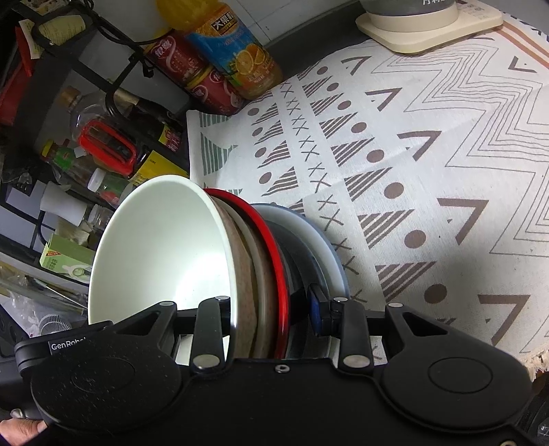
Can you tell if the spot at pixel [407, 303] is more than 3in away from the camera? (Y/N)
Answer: Y
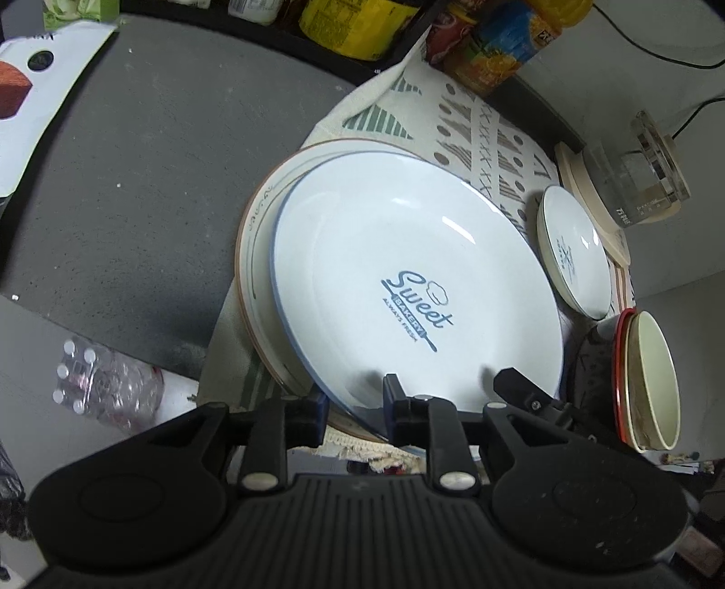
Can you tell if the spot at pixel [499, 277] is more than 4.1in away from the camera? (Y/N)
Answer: Y
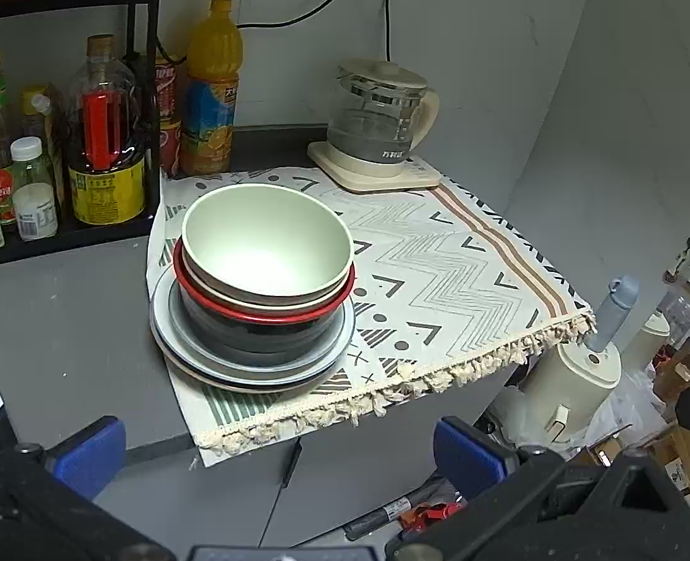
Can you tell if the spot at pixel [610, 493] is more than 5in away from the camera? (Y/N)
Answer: N
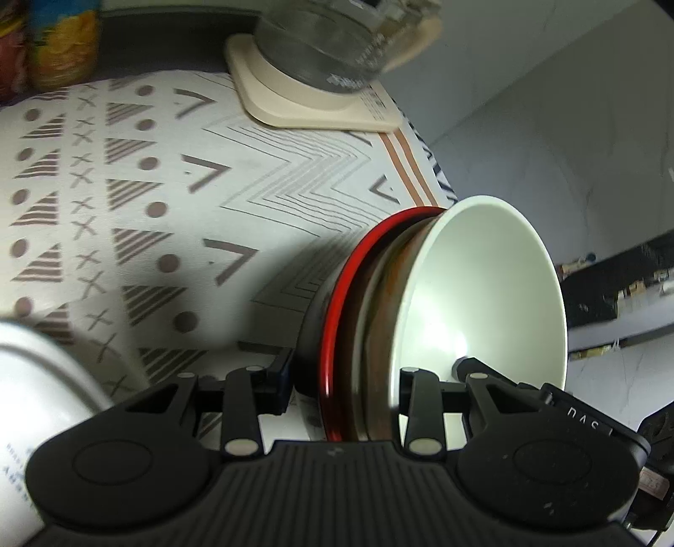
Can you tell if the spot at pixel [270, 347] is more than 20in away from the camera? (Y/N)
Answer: N
